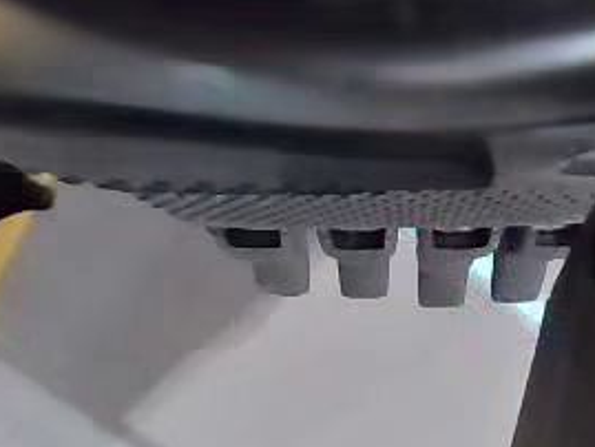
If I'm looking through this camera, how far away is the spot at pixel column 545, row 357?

~2.5 in

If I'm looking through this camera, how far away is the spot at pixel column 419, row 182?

~2.6 in

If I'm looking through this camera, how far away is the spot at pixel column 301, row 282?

~5.5 in

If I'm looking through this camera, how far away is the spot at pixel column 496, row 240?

~4.9 in

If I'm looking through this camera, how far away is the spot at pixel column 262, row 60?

~2.0 in

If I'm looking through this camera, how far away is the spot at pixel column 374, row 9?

~1.9 in

